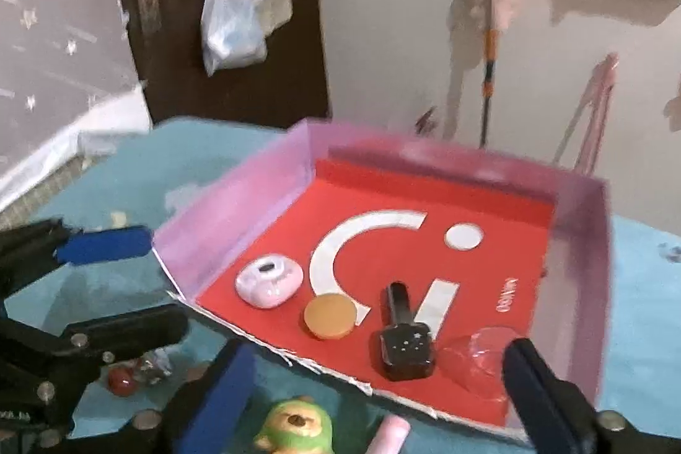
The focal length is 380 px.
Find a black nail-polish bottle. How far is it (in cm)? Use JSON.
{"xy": [406, 343], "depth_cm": 24.1}
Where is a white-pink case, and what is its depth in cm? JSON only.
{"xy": [269, 282], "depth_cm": 27.7}
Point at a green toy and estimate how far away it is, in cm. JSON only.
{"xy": [297, 433], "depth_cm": 18.6}
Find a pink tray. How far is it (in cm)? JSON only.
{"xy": [600, 284], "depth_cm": 22.6}
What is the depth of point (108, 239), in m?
0.176
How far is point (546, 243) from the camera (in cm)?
32.0
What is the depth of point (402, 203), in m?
0.381
